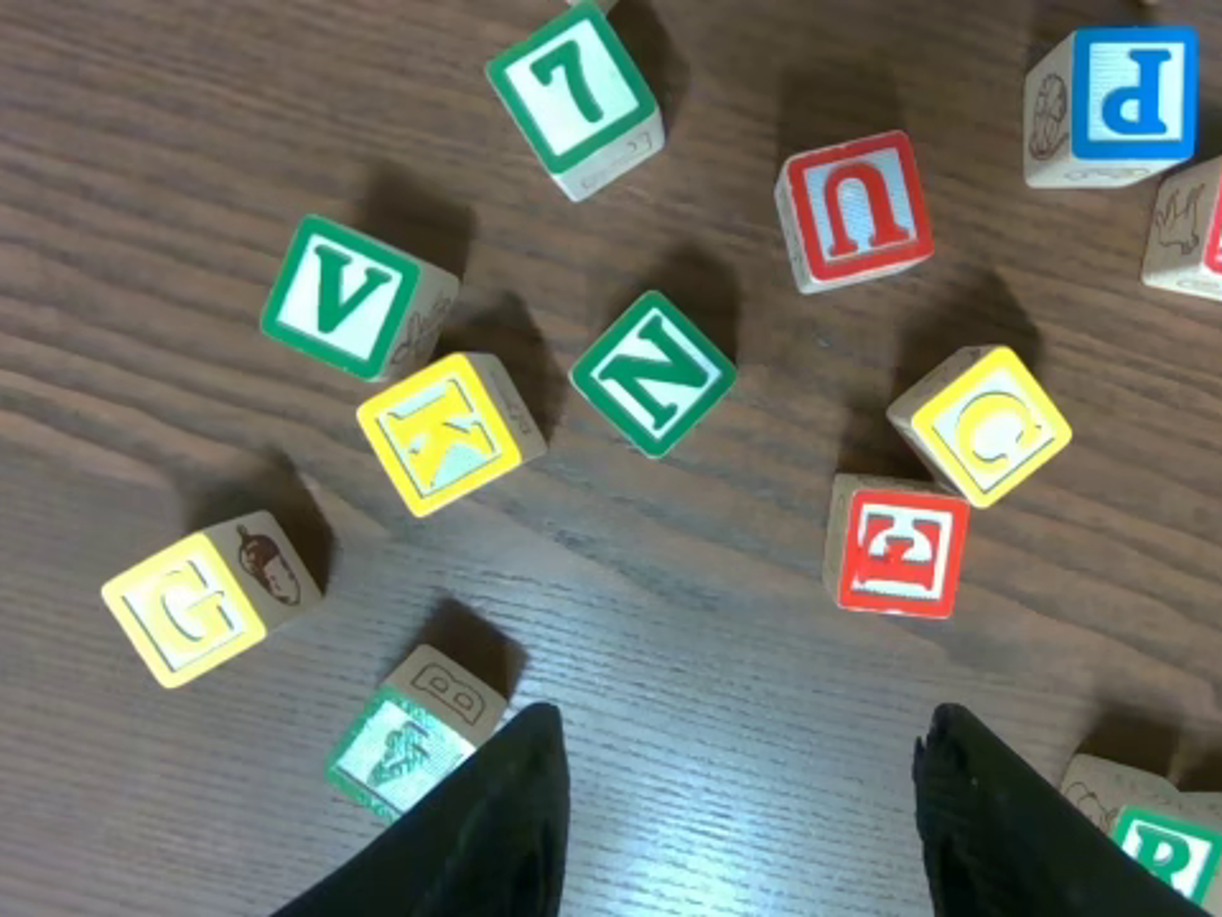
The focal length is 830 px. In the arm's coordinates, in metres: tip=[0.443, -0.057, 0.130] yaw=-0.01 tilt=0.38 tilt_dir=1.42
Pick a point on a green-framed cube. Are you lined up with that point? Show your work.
Green-framed cube: at (655, 373)
Spot straight below the gripper: (706, 542)
Offset right in the image ≈ -0.013 m
Offset up in the image ≈ 0.046 m
Image right, in the arm's axes = (cos(yaw), sin(yaw)) = (cos(-0.01), sin(-0.01)) = (1.000, -0.010)
Image up, in the arm's axes = (-sin(yaw), cos(yaw)) = (0.010, 1.000)
Move = offset right × image right + offset up × image up = -0.013 × (1.000, -0.010) + 0.046 × (0.010, 1.000) = (-0.013, 0.046) m
Goal = tip + move = (0.443, -0.057) + (-0.013, 0.046) = (0.430, -0.011) m
Length of the move = √((-0.013)² + 0.046²) = 0.048 m
Lined up (within 0.02 m)? 0.048 ≥ 0.02, so no
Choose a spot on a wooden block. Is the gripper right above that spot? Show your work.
Wooden block: at (217, 589)
Spot straight below the gripper: (706, 542)
Offset right in the image ≈ -0.118 m
Offset up in the image ≈ -0.007 m
Image right, in the arm's axes = (cos(yaw), sin(yaw)) = (cos(-0.01), sin(-0.01)) = (1.000, -0.010)
Image up, in the arm's axes = (-sin(yaw), cos(yaw)) = (0.010, 1.000)
Move = offset right × image right + offset up × image up = -0.118 × (1.000, -0.010) + (-0.007) × (0.010, 1.000) = (-0.118, -0.006) m
Goal = tip + move = (0.443, -0.057) + (-0.118, -0.006) = (0.325, -0.063) m
Length of the move = √((-0.118)² + (-0.006)²) = 0.118 m
Lined up (within 0.02 m)? 0.118 ≥ 0.02, so no
